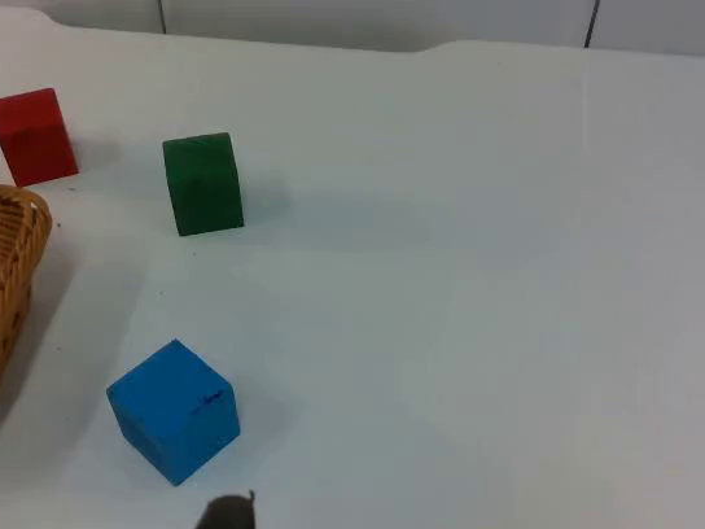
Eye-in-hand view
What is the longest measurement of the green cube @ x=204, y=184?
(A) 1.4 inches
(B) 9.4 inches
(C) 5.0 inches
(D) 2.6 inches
(D)
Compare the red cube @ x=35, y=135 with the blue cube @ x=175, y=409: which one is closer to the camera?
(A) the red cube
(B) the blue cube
(B)
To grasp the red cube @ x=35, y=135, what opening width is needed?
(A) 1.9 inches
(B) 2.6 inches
(A)
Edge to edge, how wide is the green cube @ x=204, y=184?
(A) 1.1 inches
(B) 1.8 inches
(B)
